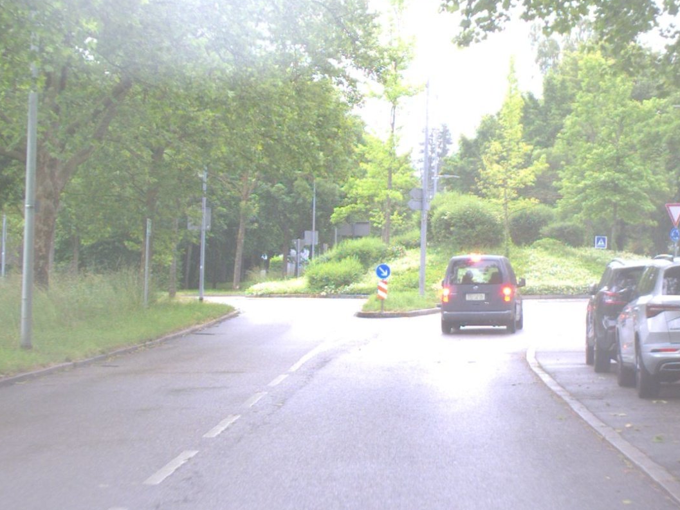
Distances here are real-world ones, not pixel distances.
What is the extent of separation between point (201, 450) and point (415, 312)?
43.3 meters

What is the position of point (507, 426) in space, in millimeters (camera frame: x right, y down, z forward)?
(1549, 1580, 20389)

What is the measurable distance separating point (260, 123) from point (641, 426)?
1388 inches

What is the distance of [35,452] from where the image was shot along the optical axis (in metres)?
17.9

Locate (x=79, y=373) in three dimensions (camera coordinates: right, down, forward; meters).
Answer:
(-3.60, 1.63, 30.43)

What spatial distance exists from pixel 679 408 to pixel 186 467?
734 cm

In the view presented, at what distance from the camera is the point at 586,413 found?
2223cm

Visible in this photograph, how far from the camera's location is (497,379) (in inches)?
1130

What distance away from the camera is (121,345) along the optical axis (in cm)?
3777

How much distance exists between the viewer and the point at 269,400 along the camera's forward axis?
24.7 metres

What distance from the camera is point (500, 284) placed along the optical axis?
5082 cm

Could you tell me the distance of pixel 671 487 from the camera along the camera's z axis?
1491cm

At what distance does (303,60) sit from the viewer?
5295cm

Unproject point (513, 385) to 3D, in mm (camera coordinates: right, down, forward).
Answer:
(2140, 1602, 27150)

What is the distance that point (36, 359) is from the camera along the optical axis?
30405mm
